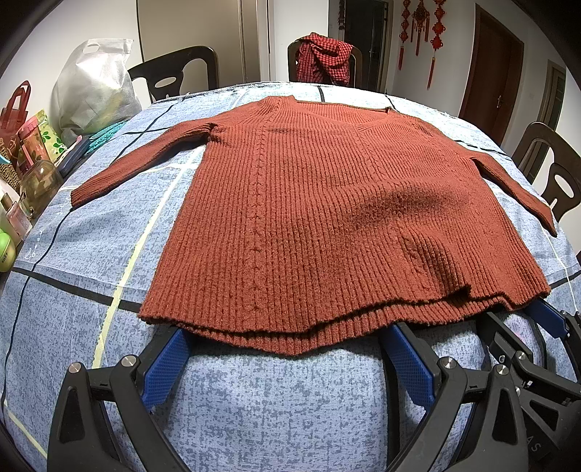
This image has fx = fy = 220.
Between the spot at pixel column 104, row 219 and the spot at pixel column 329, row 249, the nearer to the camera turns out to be the spot at pixel column 329, row 249.
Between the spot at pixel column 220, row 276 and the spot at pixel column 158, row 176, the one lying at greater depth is the spot at pixel column 158, row 176.
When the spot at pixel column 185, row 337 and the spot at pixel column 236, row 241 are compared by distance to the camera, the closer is the spot at pixel column 185, row 337.
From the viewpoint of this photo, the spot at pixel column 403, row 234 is 136 millimeters away.
